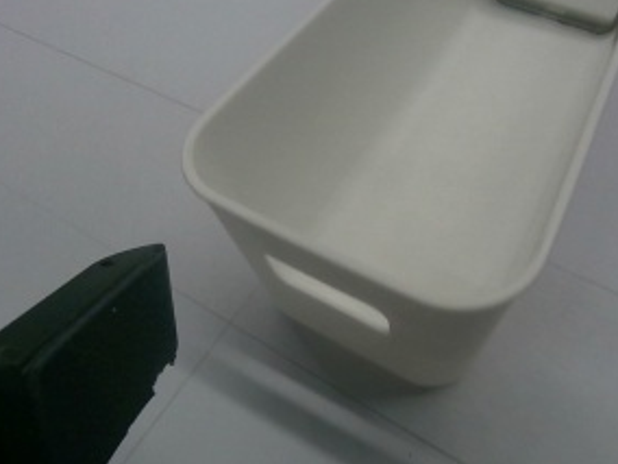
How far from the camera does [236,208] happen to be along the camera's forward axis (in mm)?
122

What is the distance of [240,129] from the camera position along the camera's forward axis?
150 mm

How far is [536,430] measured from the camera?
169 millimetres

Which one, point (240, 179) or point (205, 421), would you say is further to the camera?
point (205, 421)

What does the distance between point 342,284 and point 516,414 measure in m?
0.105

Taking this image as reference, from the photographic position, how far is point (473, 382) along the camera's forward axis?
18.1cm

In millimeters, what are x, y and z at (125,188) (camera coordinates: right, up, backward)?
(-96, 23, -261)

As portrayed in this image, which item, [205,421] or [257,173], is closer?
[257,173]

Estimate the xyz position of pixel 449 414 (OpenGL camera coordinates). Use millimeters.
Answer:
(54, -71, -177)

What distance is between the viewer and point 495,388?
17.9cm

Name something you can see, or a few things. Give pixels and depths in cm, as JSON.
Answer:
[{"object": "white bin", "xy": [423, 194], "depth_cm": 22.7}]

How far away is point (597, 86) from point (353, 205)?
0.156m

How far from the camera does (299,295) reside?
0.530 feet

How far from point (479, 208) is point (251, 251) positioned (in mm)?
124

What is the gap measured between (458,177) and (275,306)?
10.9 cm

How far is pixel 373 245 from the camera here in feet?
0.709

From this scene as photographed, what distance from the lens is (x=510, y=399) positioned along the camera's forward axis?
6.92 inches

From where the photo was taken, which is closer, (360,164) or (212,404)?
(212,404)
